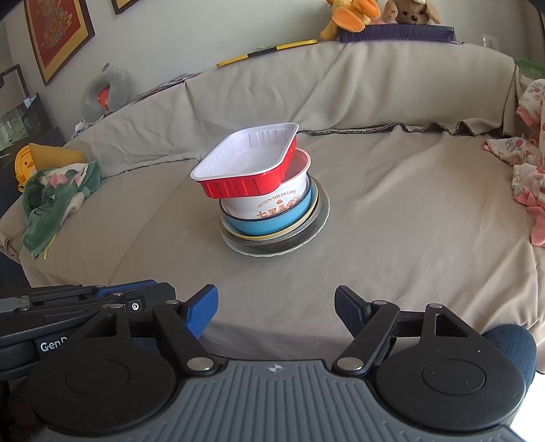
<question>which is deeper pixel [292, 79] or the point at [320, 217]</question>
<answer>pixel [292, 79]</answer>
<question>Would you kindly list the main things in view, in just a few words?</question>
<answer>Stacked dishes, cloths, soft toys, framed picture, gripper</answer>
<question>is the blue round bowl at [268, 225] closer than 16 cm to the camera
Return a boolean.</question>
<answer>False</answer>
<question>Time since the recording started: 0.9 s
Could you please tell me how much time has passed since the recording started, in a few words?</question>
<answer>0.9 seconds</answer>
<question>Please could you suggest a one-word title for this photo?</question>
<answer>Stack</answer>
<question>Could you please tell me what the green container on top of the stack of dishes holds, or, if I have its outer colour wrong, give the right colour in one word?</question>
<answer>Red</answer>
